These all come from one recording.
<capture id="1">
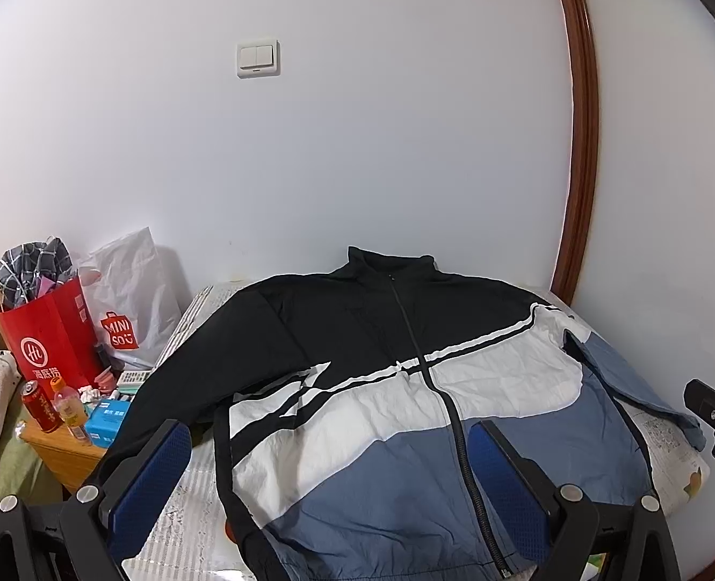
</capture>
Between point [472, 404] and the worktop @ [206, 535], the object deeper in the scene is point [472, 404].
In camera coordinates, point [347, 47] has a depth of 0.578 m.
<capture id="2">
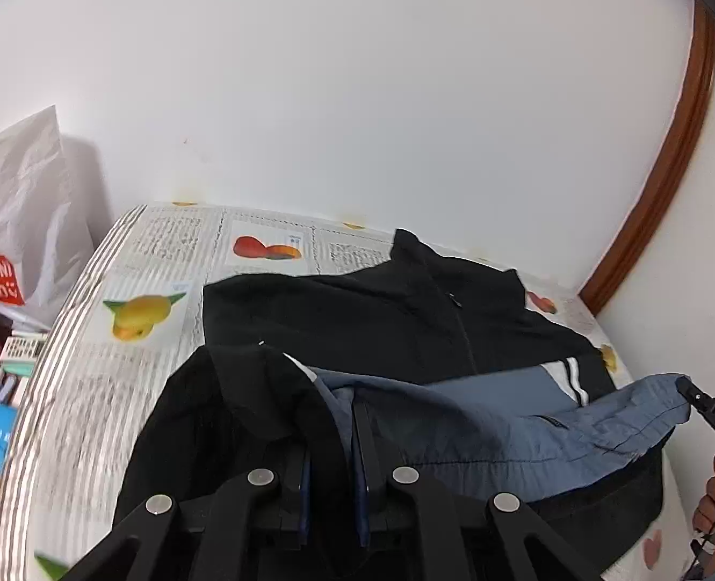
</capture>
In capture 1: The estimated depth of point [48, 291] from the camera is 0.476 m.
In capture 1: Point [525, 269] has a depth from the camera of 0.839 m.
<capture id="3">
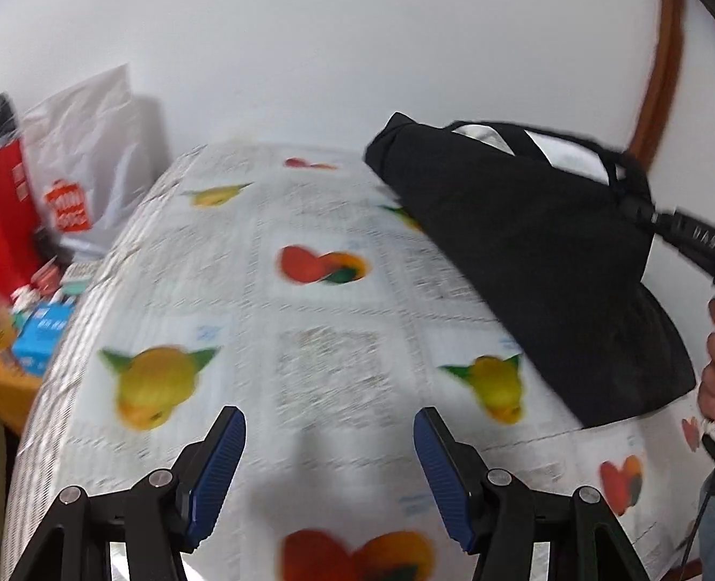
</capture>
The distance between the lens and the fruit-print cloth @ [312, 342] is 0.228 m.
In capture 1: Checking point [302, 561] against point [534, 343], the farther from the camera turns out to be point [534, 343].
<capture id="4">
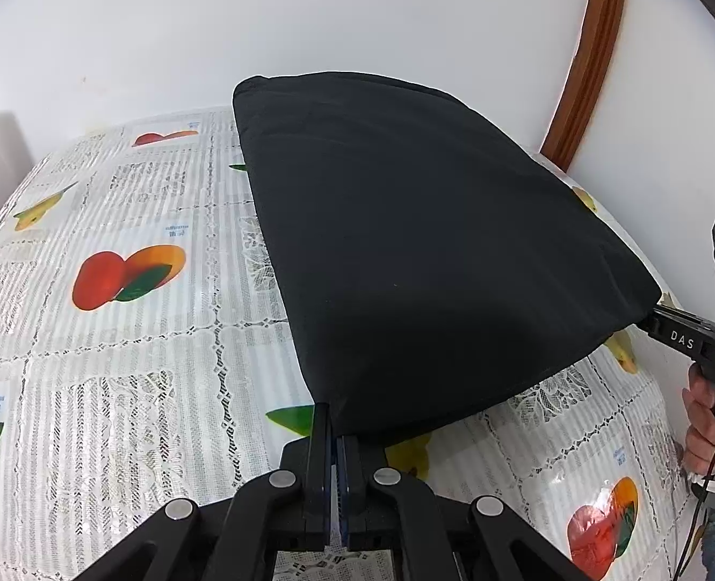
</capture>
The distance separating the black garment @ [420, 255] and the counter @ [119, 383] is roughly 0.164 m.
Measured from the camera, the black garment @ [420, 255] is 0.155 m away.
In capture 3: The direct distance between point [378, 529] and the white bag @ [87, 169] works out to 0.568 m.
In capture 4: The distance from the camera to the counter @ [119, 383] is 0.128 m.
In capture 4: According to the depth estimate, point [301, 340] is 0.125 m from the camera.
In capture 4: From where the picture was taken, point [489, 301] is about 0.144 m away.
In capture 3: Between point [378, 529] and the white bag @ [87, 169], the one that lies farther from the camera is the white bag @ [87, 169].
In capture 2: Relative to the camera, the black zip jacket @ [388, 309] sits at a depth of 0.346 m.
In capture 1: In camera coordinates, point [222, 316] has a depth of 0.532 m.
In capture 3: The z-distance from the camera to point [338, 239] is 0.334 m.
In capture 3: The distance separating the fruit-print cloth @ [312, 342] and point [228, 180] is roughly 0.273 m.
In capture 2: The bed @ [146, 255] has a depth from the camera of 0.312 m.
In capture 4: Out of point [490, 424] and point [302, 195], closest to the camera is point [490, 424].
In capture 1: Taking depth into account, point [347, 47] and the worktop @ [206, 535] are 0.860 m apart.
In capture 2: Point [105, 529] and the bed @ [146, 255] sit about 0.285 m from each other.
